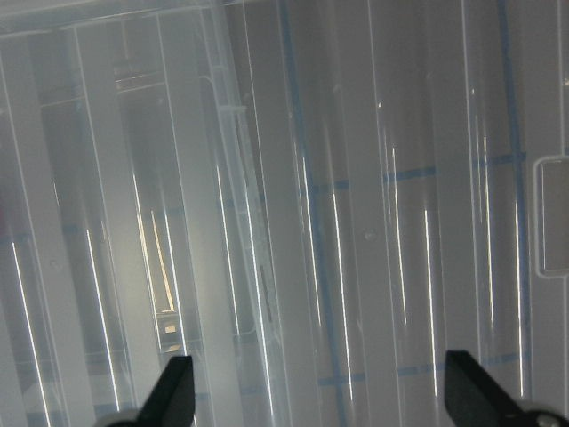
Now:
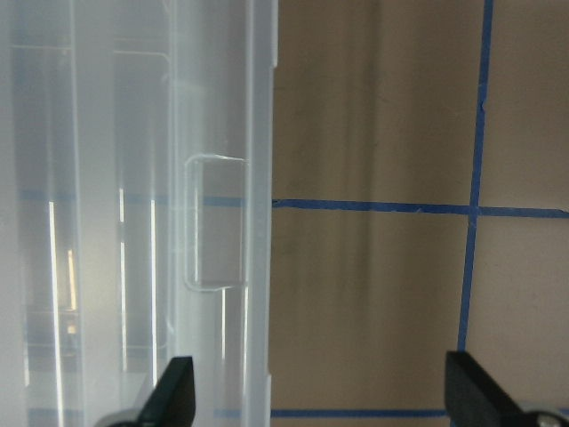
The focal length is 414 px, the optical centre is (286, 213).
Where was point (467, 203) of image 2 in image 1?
[509, 152]
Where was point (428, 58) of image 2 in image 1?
[446, 22]
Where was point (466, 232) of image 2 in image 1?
[514, 180]
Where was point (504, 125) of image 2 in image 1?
[534, 69]
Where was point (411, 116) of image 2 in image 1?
[439, 81]
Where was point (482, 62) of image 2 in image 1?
[500, 14]
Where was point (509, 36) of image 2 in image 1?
out of view
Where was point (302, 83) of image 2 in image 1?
[330, 73]
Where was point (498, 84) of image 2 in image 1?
[520, 31]
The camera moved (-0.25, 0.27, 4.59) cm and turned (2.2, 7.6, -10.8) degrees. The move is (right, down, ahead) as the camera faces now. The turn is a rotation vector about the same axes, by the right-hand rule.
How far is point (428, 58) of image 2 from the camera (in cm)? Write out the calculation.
Match in image 1: (446, 22)
Lens distortion: small
Without the rotation = (446, 22) rotated by (-2.2, -7.6, 10.8) degrees = (413, 75)
Shift in y = 75 - 58 = 17 px
Pixels from centre = 75 - 213 = -138 px
Depth = (focal length · move down - pixels from centre · move ahead) / shift = (414 · 0.27 - (-138) · 4.59) / 17 = (111.78 - (-633.42)) / 17 = 745.2 / 17 = 43.8 cm
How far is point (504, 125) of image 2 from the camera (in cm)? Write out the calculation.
Match in image 1: (534, 69)
Lens distortion: small
Without the rotation = (534, 69) rotated by (-2.2, -7.6, 10.8) degrees = (482, 136)
Shift in x = 482 - 504 = -22 px
Pixels from centre = 482 - 286 = 196 px
Depth = (focal length · move right - pixels from centre · move ahead) / shift = (414 · (-0.25) - 196 · 4.59) / (-22) = (-103.5 - 899.64) / (-22) = -1003.14 / (-22) = 45.6 cm
